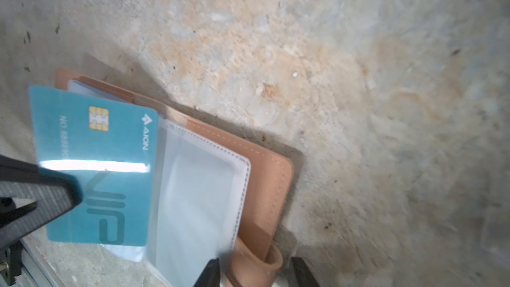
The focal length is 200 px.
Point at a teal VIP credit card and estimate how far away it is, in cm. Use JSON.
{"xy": [94, 136], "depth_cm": 10.8}
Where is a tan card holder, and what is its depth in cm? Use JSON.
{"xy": [257, 258], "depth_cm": 9.4}
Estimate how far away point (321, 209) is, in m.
0.090
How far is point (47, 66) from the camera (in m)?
0.169
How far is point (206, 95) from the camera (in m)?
0.107
